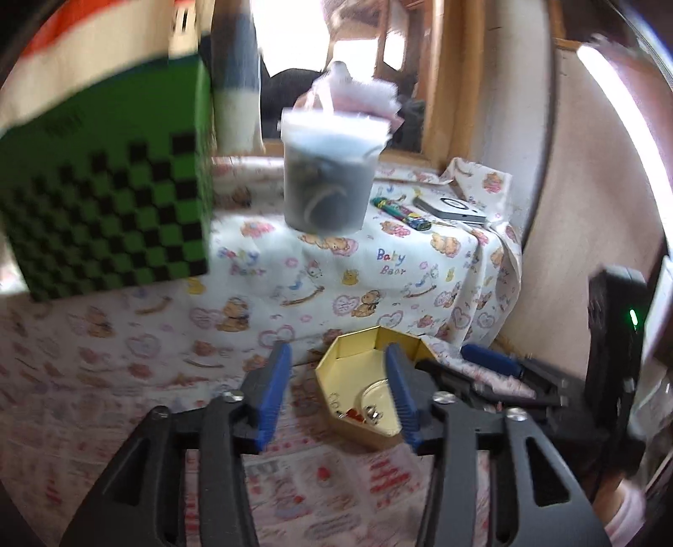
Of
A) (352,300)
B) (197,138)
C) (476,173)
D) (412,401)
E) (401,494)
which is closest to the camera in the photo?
(412,401)

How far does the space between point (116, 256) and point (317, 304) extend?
0.174m

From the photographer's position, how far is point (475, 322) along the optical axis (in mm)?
395

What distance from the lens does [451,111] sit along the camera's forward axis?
331 millimetres

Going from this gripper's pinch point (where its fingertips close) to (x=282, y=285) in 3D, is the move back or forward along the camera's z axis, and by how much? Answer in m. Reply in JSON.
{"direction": "forward", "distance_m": 0.079}

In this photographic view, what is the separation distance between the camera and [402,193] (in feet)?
1.070

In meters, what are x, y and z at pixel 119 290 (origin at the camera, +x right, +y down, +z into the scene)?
(-0.168, 0.007, 0.149)

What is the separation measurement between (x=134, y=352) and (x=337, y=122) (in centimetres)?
26.6

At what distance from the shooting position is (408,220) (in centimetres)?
26.4

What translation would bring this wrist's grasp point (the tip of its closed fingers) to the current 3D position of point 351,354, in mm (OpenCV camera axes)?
(19, 49, 157)

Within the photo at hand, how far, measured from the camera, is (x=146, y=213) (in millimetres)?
116

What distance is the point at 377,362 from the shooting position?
0.928 feet

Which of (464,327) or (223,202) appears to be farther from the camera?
(464,327)

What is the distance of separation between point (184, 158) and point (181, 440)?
130 millimetres

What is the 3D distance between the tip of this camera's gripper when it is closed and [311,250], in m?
0.095

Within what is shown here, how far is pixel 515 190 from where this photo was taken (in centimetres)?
30.8

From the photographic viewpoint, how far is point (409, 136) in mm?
386

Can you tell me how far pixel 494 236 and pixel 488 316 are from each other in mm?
162

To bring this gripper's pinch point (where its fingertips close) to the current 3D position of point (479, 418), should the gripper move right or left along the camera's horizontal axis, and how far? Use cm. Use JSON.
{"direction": "right", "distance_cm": 4.9}

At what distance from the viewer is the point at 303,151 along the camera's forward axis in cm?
18.0

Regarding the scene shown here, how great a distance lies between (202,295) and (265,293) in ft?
0.171

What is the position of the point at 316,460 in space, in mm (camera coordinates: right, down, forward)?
(-15, 155, 184)

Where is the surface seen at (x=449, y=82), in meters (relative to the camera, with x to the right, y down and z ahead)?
(0.188, -0.325, 0.299)

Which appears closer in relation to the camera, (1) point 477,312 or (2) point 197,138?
(2) point 197,138

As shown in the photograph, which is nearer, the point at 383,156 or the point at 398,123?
the point at 383,156

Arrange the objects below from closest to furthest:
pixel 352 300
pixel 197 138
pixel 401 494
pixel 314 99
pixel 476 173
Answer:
pixel 197 138 → pixel 401 494 → pixel 352 300 → pixel 314 99 → pixel 476 173

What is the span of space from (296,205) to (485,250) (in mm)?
228
